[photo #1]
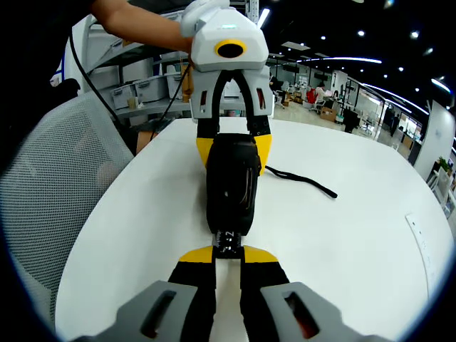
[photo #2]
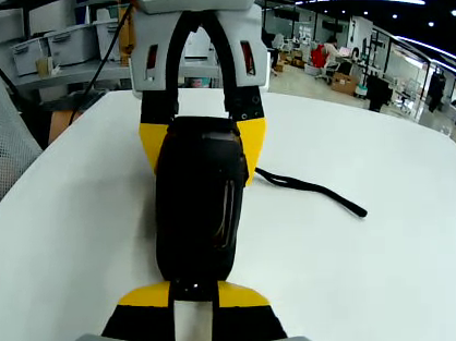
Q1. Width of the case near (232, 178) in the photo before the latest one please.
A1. 0.041 m.

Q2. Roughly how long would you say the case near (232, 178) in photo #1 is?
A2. 0.089 m.

